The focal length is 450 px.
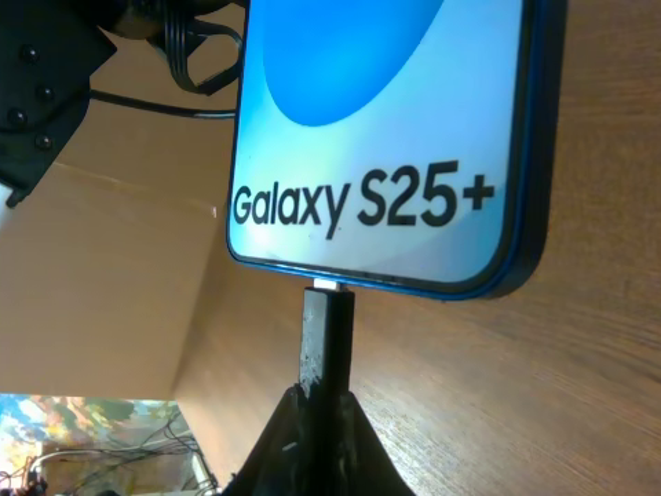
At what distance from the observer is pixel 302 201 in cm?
9.2

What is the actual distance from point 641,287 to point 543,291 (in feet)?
0.21

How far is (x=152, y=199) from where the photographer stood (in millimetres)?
801

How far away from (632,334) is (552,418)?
79mm

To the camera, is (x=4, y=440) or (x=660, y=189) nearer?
(x=660, y=189)

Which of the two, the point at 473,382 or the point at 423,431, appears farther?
the point at 423,431

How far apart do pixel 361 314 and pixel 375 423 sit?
0.372 feet

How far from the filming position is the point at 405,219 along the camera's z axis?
2.86 inches

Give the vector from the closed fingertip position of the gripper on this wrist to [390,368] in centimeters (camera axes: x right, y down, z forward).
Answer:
(6.0, 8.4, 34.6)

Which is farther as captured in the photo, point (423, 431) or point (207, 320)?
point (207, 320)

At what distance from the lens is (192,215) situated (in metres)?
0.85

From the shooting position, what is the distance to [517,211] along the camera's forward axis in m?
0.06

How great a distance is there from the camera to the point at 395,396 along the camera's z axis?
42.9 cm

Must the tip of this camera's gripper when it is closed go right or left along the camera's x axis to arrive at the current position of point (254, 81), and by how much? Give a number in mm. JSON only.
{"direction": "left", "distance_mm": 17}

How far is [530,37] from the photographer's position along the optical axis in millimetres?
62

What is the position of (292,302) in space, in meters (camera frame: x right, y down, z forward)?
(-0.051, 0.074, 0.609)

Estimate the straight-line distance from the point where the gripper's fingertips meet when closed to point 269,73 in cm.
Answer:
7.6

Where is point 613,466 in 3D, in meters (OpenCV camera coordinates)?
(0.175, 0.135, 0.275)

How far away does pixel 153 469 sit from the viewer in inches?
93.68

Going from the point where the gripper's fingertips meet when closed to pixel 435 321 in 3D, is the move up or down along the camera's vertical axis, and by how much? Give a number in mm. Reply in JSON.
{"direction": "down", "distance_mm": 33}

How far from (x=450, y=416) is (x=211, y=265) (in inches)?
24.04

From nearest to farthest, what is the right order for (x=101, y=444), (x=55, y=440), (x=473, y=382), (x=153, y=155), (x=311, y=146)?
(x=311, y=146)
(x=473, y=382)
(x=153, y=155)
(x=55, y=440)
(x=101, y=444)

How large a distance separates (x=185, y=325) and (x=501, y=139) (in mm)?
900

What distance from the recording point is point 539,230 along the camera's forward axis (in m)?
0.06

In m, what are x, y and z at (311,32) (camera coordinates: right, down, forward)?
(-0.004, -0.045, 0.093)

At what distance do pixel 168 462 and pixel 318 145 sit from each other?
2.78 metres

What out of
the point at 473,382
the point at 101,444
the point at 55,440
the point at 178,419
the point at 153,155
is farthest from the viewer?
the point at 178,419
